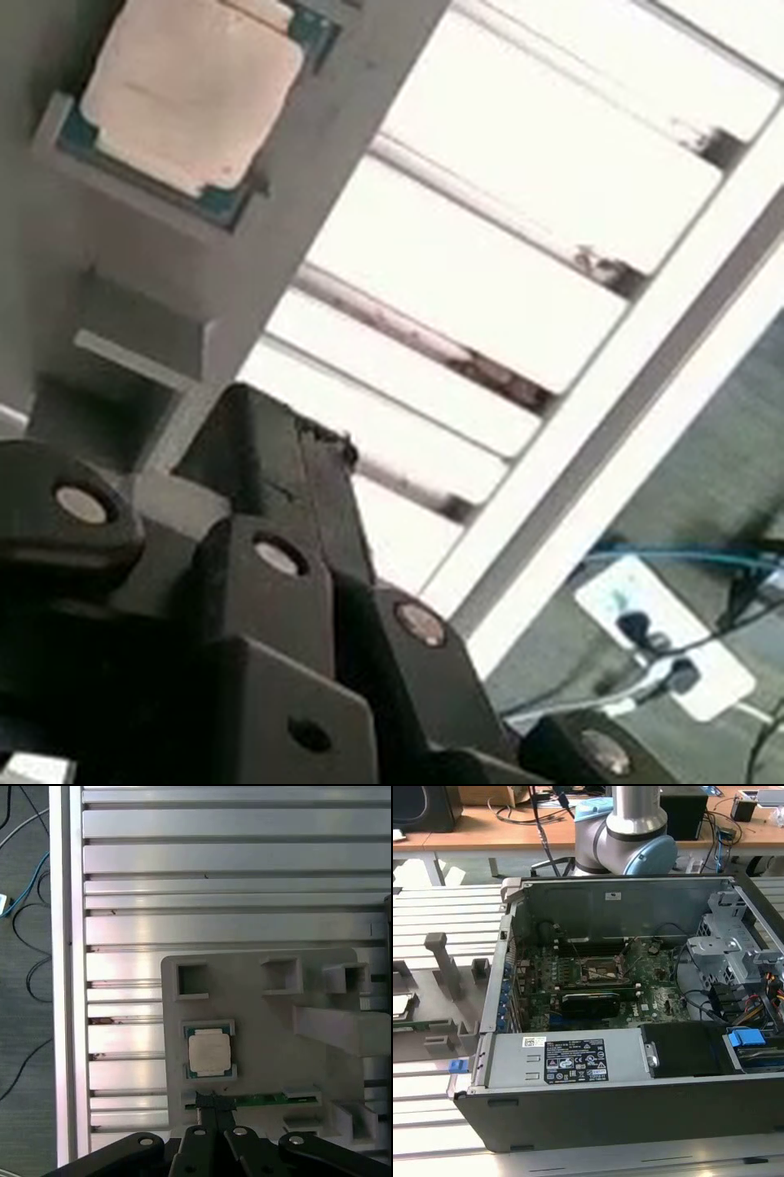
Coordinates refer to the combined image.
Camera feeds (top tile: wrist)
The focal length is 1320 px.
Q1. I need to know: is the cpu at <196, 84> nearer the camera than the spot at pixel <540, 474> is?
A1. yes

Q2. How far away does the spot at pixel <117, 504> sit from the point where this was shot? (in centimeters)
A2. The spot at pixel <117, 504> sits about 11.7 centimeters away.

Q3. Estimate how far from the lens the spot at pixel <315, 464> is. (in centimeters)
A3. Somewhere near 16.2 centimeters.

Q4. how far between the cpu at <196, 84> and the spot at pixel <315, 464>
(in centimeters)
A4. Around 17.2 centimeters.

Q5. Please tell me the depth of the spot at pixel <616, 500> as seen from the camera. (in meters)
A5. Its depth is about 0.394 meters.

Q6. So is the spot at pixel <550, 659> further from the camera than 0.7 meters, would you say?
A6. yes

